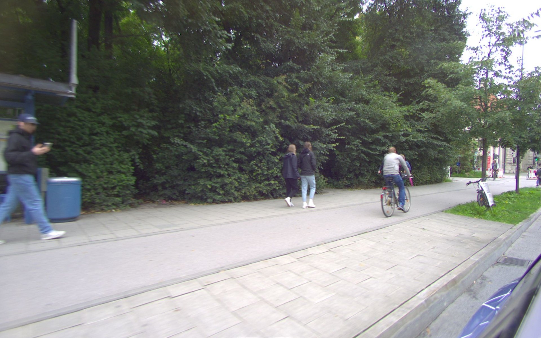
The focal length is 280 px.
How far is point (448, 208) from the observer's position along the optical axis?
27.3 feet

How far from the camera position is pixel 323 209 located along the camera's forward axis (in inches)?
292

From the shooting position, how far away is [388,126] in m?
13.9

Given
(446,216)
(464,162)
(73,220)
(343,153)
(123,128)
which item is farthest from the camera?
(464,162)

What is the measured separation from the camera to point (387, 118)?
1400 cm

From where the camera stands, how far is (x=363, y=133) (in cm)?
1391

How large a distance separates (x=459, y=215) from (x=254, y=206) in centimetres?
546

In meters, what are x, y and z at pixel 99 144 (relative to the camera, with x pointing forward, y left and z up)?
(6.80, 4.08, 0.49)

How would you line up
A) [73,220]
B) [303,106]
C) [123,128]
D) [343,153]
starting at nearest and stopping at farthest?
1. [73,220]
2. [123,128]
3. [303,106]
4. [343,153]

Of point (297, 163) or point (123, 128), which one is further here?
point (123, 128)

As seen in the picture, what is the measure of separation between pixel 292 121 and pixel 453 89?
502 cm

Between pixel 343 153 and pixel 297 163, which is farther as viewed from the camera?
pixel 343 153

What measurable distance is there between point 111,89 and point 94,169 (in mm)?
2029

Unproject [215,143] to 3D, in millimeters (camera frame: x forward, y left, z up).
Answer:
(8633, 1591, 652)

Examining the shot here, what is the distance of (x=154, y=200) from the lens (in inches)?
327

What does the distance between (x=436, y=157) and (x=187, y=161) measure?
18094 millimetres

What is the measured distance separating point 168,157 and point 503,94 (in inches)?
418

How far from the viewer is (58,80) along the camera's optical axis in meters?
5.30

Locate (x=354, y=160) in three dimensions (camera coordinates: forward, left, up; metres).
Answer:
(13.49, -4.22, 0.26)

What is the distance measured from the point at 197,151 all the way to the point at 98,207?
2.74 metres

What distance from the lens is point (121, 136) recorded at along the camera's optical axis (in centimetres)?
744

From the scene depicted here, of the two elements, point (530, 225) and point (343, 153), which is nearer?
point (530, 225)

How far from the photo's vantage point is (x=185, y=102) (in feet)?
26.8
